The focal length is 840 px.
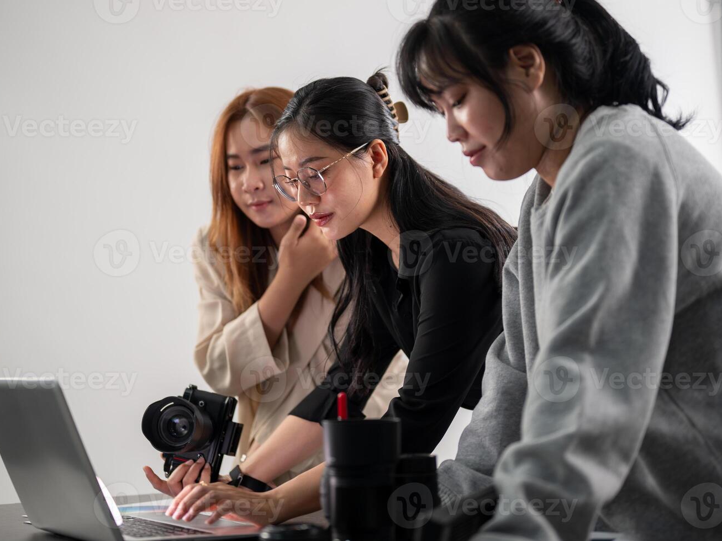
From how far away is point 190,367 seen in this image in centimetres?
275

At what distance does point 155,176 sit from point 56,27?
21.5 inches

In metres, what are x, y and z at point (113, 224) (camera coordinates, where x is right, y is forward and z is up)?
(-0.78, 2.68, 0.14)

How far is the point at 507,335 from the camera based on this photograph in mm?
1084

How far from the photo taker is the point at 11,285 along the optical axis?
2565 mm

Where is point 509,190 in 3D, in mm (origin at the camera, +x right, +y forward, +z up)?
(553, 3123, 297)

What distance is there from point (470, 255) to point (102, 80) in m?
1.74

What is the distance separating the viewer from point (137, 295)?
270 cm

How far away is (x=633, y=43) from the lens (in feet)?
3.15

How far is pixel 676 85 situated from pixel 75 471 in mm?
2725

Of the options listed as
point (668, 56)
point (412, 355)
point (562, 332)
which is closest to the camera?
point (562, 332)

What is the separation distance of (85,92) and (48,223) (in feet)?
1.41

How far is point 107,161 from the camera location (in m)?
2.69

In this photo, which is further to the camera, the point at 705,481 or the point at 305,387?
the point at 305,387

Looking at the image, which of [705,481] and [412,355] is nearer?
[705,481]

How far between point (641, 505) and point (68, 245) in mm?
2195

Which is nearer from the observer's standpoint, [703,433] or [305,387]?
[703,433]

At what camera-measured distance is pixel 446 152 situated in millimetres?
3049

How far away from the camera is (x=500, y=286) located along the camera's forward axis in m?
1.40

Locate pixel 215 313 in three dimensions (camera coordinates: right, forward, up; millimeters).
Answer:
(-389, 2264, -116)

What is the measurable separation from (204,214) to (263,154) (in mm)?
717

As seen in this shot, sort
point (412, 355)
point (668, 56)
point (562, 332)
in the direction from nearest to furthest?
point (562, 332)
point (412, 355)
point (668, 56)

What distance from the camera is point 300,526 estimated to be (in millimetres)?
720
